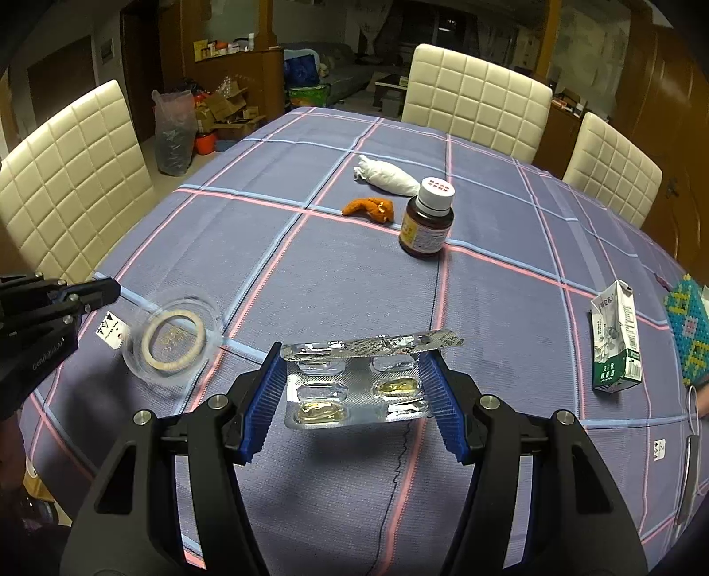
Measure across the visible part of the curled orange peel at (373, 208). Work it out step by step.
Real span ≈ 4.9 cm
Endpoints: (348, 203), (394, 213)
Apparent span = sqrt((394 - 348)^2 + (213 - 203)^2) = 47 px
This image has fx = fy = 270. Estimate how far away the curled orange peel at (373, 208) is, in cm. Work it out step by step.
Depth = focal length * real span / apparent span = 270 * 4.9 / 47 = 28.1 cm
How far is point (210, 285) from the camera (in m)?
0.215
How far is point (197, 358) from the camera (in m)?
0.174
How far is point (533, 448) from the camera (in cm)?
5.7
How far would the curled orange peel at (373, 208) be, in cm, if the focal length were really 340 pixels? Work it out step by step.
Depth = focal length * real span / apparent span = 340 * 4.9 / 47 = 35.4 cm
